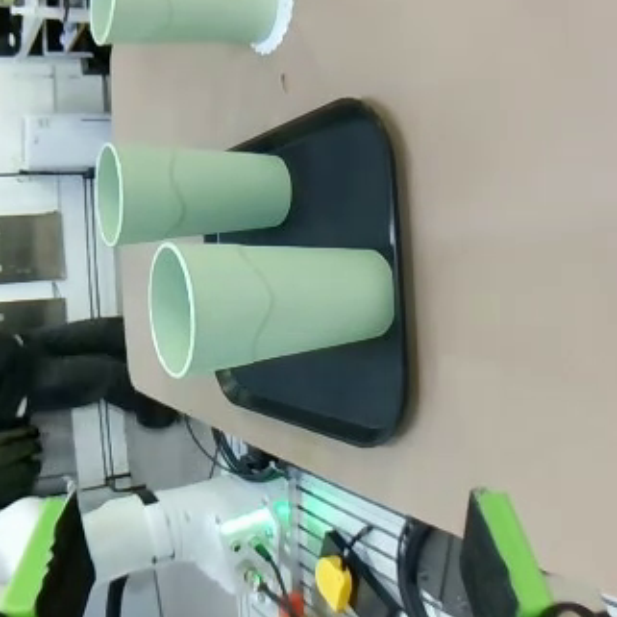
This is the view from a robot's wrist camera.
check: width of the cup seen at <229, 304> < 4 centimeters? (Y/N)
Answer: N
